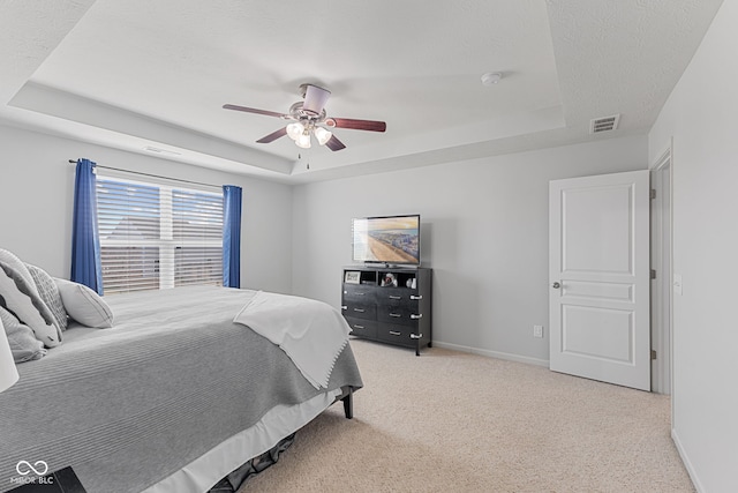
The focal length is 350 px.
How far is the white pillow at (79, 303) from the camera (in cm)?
177.3
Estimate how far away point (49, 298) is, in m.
1.706
